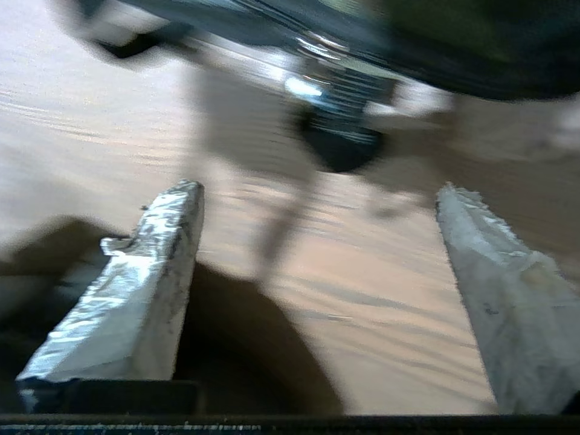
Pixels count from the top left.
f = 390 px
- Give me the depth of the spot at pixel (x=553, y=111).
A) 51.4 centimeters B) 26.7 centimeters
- B
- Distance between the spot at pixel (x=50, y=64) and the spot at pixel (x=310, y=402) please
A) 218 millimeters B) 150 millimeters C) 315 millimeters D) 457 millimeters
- D
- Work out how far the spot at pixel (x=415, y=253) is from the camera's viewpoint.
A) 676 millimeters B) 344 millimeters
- B
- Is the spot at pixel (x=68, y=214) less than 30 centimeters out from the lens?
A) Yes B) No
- B
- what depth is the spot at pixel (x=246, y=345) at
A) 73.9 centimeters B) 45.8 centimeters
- B
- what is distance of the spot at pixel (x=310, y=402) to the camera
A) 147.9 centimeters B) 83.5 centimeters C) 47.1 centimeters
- C
